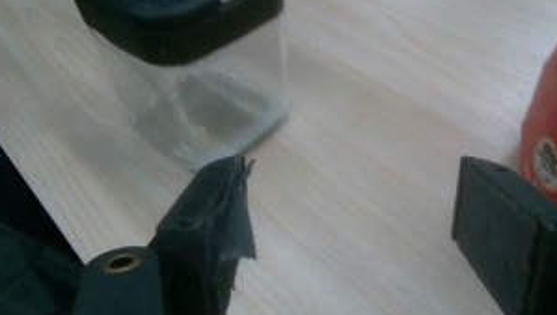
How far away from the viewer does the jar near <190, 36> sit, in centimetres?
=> 15.7 centimetres
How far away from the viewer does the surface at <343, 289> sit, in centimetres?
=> 16.8 centimetres
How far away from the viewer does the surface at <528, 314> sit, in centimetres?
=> 7.0 centimetres
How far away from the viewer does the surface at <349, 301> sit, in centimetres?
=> 16.5 centimetres
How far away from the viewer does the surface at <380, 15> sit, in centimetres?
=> 31.0 centimetres
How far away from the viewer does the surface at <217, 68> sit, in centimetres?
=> 19.2 centimetres
